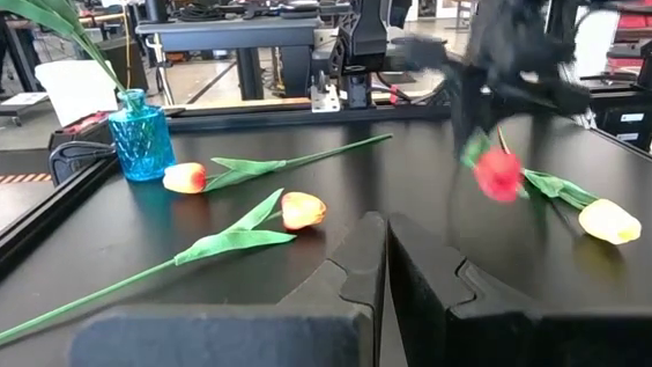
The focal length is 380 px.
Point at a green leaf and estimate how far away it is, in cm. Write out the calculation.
Location: (479, 142)
Edges: (462, 163), (486, 135)
Size in the image = √((486 - 462)² + (163 - 135)²) = 37 px
True size ≈ 3.5 cm
Distance = focal length × true size / size in the image = 380 × 3.5 / 37 = 35.9 cm
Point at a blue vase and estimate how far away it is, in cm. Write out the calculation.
Location: (139, 130)
Edges: (128, 90), (153, 178)
Size in the image = √((153 - 128)² + (178 - 90)²) = 91 px
True size ≈ 11.1 cm
Distance = focal length × true size / size in the image = 380 × 11.1 / 91 = 46.4 cm
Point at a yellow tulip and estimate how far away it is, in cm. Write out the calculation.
Location: (607, 221)
Edges: (600, 238), (620, 208)
Size in the image = √((620 - 600)² + (238 - 208)²) = 36 px
True size ≈ 3.2 cm
Distance = focal length × true size / size in the image = 380 × 3.2 / 36 = 33.8 cm
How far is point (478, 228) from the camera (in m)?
0.36
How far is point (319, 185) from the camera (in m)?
0.45
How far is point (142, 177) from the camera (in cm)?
46.9
